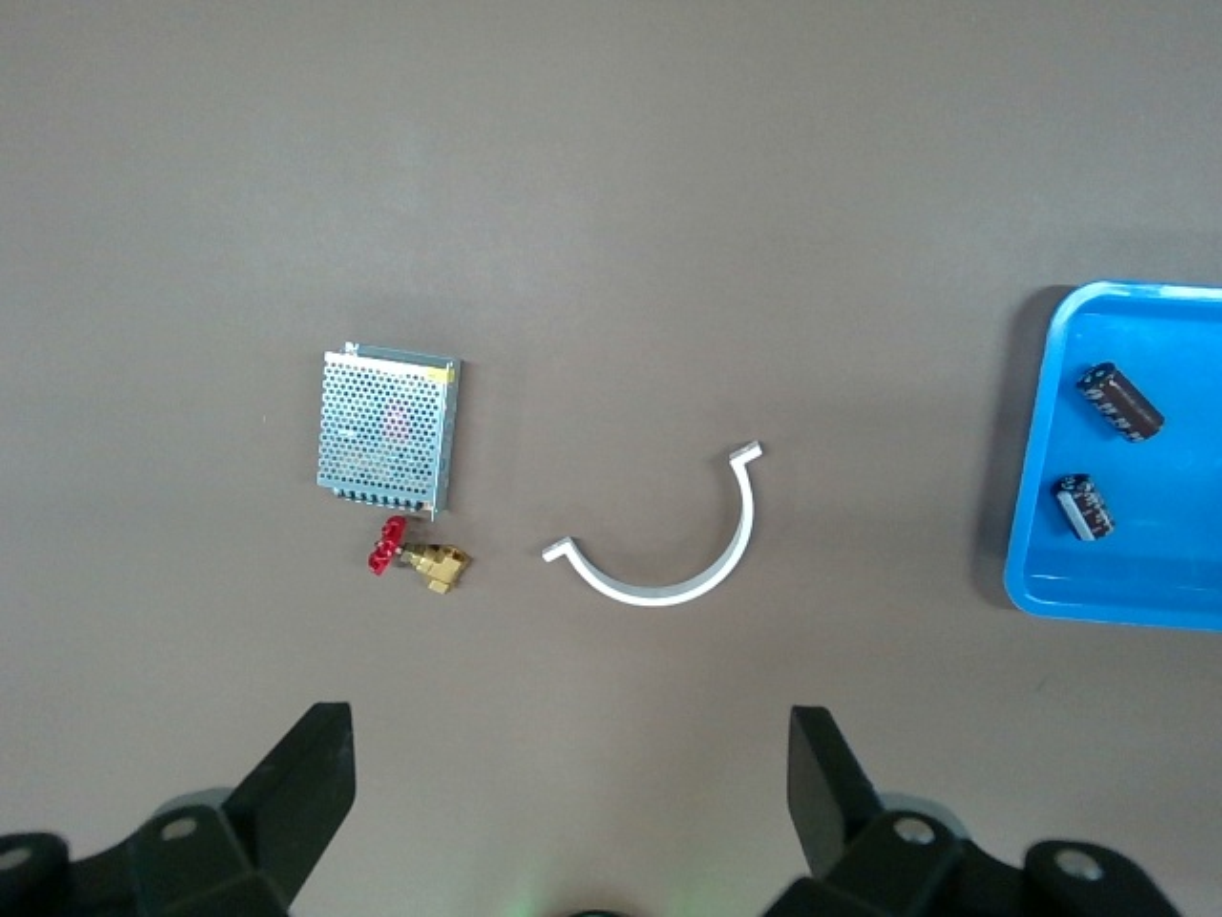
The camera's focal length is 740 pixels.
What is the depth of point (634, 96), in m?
0.560
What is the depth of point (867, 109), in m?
0.552
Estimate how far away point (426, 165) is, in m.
0.579
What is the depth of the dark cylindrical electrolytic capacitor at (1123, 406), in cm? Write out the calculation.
Actual span ≈ 6.8 cm
Edge pixels: (1090, 371), (1152, 436)
Span in the image = √((1152 - 1090)² + (436 - 371)²) = 90 px
Depth = focal length × actual span / span in the image = 740 × 6.8 / 90 = 55.9 cm
